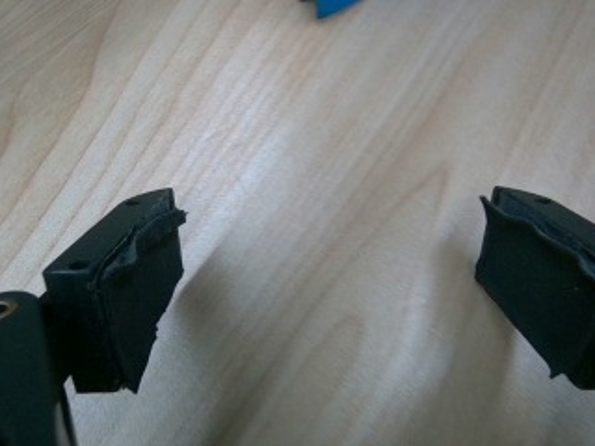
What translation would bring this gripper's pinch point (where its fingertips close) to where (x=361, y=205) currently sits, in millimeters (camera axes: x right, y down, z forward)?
(6, -7, 0)

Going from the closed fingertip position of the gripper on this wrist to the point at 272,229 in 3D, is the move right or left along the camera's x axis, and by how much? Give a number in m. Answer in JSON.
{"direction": "left", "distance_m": 0.018}

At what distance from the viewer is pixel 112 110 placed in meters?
0.131

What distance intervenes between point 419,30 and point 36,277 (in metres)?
0.141

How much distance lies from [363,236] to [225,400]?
5.3 cm

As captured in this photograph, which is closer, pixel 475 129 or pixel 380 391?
pixel 380 391

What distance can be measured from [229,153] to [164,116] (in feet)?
0.088

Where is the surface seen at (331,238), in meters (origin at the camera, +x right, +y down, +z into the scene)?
(0.009, 0.004, 0.108)

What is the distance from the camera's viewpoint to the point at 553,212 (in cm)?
7.6

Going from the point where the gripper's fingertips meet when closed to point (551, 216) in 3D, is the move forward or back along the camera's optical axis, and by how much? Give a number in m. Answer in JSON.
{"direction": "back", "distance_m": 0.037}

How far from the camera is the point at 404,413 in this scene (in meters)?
0.090

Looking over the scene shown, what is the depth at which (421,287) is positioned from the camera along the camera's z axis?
10.1 centimetres

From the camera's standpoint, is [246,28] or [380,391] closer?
[380,391]

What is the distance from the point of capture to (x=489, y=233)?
0.089 metres

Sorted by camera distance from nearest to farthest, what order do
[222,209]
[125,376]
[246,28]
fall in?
[125,376]
[222,209]
[246,28]

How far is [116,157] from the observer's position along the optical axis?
0.406ft

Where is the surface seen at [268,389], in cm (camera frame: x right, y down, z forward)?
(-0.7, 3.9, 9.4)

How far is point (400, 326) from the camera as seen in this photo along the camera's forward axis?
0.322 feet

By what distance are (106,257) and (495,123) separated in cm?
11.1

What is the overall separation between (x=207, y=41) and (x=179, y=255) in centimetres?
8.4

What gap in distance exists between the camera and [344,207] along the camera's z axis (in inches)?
4.40

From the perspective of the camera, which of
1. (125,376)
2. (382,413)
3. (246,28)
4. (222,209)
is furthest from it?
(246,28)

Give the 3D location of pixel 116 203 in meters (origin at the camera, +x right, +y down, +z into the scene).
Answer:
(-0.052, -0.006, 0.117)

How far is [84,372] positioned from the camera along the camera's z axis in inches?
2.60

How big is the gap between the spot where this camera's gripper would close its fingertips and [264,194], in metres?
0.023

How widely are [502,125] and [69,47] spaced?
5.86 inches
